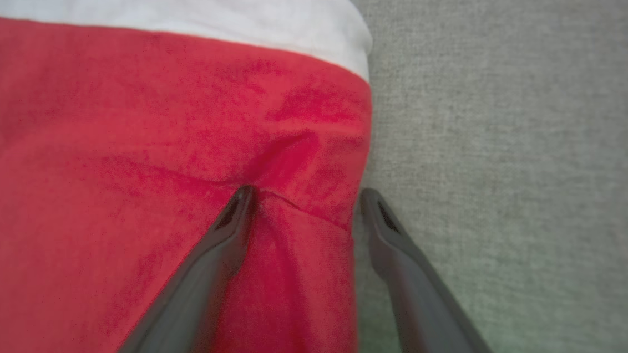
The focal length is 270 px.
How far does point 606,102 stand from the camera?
0.089 metres

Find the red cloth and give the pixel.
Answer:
[123,150]

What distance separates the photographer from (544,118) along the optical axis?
0.091 meters

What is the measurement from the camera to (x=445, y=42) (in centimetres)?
10.8

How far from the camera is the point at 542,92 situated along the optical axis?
0.094 metres

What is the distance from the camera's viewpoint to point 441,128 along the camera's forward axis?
9.7cm

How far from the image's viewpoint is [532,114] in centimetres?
9.2

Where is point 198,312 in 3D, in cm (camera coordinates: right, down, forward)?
(-2.7, 3.2, 6.2)

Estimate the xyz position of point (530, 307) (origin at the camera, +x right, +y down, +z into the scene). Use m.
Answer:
(0.061, 0.037, 0.076)

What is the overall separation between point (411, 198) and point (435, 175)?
11 mm

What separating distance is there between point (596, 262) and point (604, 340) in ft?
0.068

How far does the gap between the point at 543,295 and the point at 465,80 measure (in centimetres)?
7.4

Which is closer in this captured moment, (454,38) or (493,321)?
(493,321)

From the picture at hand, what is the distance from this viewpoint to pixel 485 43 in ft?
0.343

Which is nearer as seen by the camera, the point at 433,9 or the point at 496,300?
the point at 496,300

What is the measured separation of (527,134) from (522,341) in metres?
0.063

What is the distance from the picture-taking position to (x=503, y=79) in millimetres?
98

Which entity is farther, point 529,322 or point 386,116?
point 386,116
